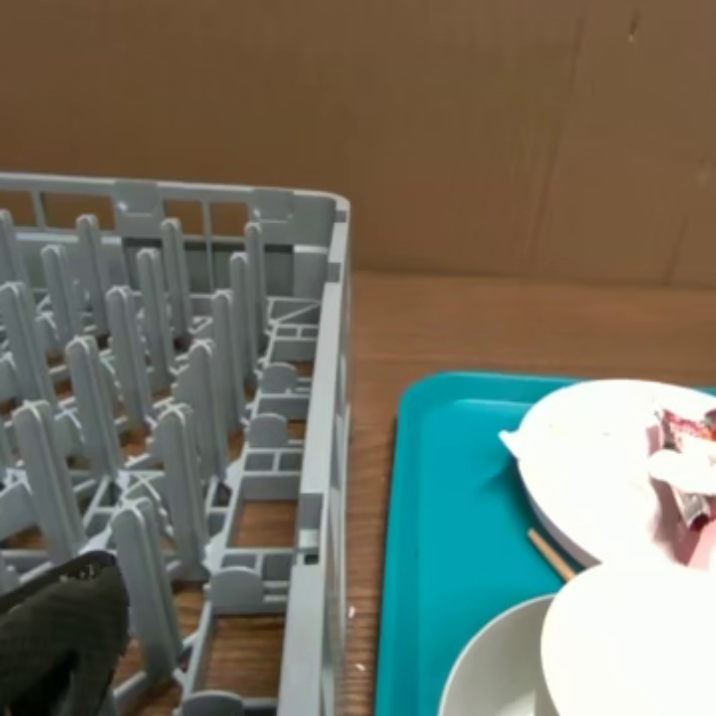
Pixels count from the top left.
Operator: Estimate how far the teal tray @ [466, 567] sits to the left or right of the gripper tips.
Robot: right 0.013 metres
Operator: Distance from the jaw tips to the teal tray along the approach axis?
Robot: 0.164 metres
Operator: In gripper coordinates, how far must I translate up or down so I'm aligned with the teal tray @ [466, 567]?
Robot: down 0.154 metres
